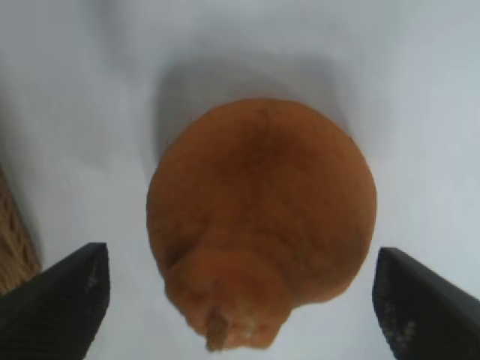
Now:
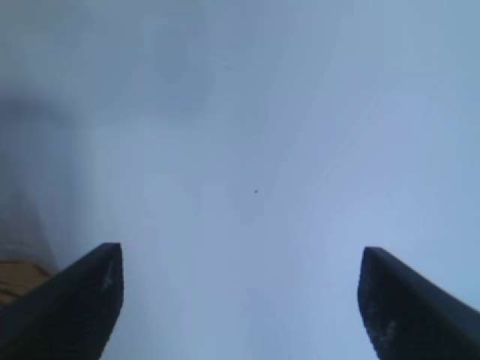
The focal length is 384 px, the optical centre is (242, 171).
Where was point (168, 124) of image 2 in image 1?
out of view
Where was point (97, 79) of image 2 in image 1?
out of view
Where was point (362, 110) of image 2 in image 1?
out of view
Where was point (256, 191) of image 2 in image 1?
out of view
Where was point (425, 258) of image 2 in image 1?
out of view
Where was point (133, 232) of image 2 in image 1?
out of view
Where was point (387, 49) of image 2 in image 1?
out of view
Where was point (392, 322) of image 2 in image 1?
on the gripper
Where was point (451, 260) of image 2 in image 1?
out of view
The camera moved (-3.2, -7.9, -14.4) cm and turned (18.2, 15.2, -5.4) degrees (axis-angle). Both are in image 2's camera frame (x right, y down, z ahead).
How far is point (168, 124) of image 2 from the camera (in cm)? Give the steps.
Match in image 1: out of view, so can't triangulate
Estimated depth ≈ 27.8 cm
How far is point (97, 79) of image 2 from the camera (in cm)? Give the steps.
Match in image 1: out of view, so can't triangulate
Estimated depth ≈ 27.3 cm
